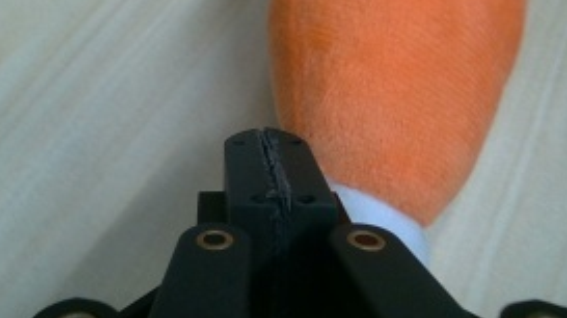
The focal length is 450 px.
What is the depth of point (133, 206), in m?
0.129
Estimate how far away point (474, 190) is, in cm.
14.3
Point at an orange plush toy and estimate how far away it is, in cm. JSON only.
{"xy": [399, 36], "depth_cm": 11.3}
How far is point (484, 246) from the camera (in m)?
0.138
